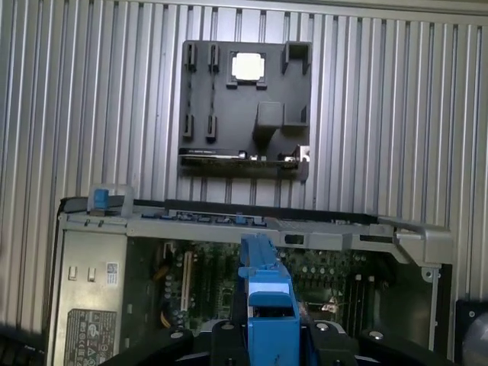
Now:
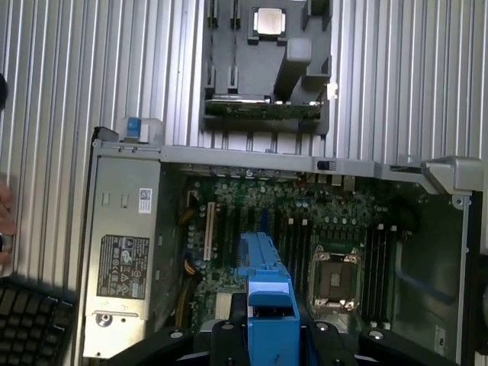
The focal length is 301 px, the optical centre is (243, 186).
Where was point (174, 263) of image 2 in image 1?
[149, 317]
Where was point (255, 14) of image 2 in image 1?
[234, 58]
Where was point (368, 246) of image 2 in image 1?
[346, 295]
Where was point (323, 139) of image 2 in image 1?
[303, 184]
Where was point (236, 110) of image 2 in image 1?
[212, 162]
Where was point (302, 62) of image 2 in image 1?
[273, 126]
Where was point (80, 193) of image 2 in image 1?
hidden
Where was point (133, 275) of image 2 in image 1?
[100, 349]
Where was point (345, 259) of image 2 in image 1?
[323, 308]
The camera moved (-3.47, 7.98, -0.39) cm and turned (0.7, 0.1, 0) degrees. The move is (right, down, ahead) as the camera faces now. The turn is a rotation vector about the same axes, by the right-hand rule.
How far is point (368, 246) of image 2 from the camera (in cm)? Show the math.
In image 1: (346, 295)
Lens distortion: small
Corrected for the turn = (346, 295) rotated by (-0.7, -0.1, 0) degrees = (346, 299)
Disparity in y = 299 - 246 = 53 px
Pixels from centre = 299 - 186 = 113 px
Depth = (focal length · move down - pixels from centre · move ahead) / disparity = (301 · 7.98 - 113 · (-0.39)) / 53 = (2401.98 - (-44.07)) / 53 = 2446.05 / 53 = 46.2 cm
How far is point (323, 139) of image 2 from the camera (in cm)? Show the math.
In image 1: (303, 184)
Lens distortion: small
Corrected for the turn = (303, 184) rotated by (-0.7, -0.1, 0) degrees = (302, 188)
Disparity in y = 188 - 139 = 49 px
Pixels from centre = 188 - 186 = 2 px
Depth = (focal length · move down - pixels from centre · move ahead) / disparity = (301 · 7.98 - 2 · (-0.39)) / 49 = (2401.98 - (-0.78)) / 49 = 2402.76 / 49 = 49.0 cm
